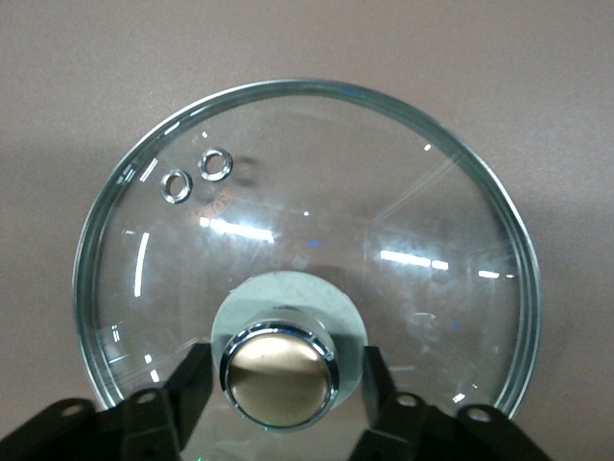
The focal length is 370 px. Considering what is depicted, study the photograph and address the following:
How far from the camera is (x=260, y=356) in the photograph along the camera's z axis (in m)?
0.14

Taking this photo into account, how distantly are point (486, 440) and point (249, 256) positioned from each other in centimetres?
13.3

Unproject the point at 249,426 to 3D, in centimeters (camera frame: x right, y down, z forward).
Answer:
(-3.4, 11.0, 21.1)

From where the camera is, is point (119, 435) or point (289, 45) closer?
point (119, 435)

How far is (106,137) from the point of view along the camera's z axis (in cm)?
19.2

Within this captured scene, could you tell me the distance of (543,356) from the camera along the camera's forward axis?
0.633 feet

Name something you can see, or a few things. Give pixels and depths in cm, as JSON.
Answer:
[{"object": "coppery knob", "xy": [278, 374], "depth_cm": 14.0}]

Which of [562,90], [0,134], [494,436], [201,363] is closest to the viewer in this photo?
[494,436]

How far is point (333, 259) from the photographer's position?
0.19 m

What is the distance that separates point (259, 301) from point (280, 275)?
0.047 feet

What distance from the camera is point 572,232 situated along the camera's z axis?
182 millimetres

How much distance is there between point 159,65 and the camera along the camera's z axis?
7.25 inches

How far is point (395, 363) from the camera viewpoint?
7.83 inches

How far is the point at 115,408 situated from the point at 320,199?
0.12m

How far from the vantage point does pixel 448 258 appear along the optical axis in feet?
0.62

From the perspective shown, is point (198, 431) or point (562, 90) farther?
point (198, 431)

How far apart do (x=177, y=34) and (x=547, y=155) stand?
0.622 ft

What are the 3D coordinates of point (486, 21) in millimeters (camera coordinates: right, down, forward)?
(82, -98, 170)
